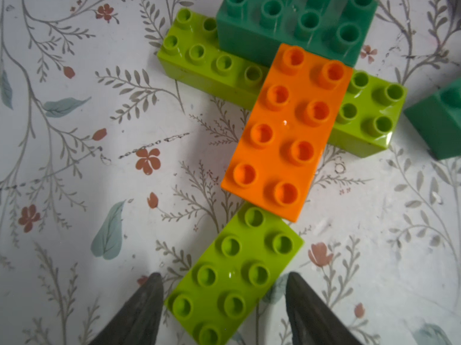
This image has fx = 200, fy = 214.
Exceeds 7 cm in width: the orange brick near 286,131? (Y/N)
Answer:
N
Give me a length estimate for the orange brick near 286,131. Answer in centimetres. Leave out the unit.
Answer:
6.4
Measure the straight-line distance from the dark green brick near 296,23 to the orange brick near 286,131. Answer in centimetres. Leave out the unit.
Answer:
4.8
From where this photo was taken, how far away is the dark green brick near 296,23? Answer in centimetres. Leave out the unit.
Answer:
9.0
